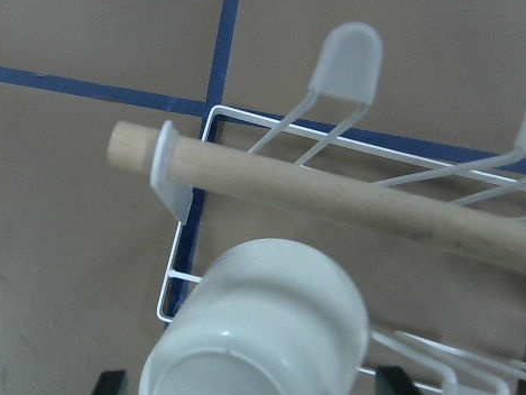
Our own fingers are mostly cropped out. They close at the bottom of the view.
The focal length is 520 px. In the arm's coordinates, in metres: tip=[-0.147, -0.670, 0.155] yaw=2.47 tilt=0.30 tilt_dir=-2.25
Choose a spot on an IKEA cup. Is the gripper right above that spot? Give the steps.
IKEA cup: pixel (264, 327)
Spot straight below the gripper: (249, 389)
Error right in the picture ≈ 0.005 m
Error up in the picture ≈ 0.019 m
Picture right, in the arm's axes = (cos(yaw), sin(yaw)) = (cos(2.47), sin(2.47)) = (-0.783, 0.622)
Picture up, in the arm's axes = (-sin(yaw), cos(yaw)) = (-0.622, -0.783)
Move = error right × picture right + error up × picture up = 0.005 × (-0.783, 0.622) + 0.019 × (-0.622, -0.783) = (-0.016, -0.012) m
Goal = tip + move = (-0.147, -0.670) + (-0.016, -0.012) = (-0.163, -0.682) m
Distance to move = √((-0.016)² + (-0.012)²) = 0.02000 m
Lined up (within 0.02 m)? 0.02000 ≥ 0.02, so no
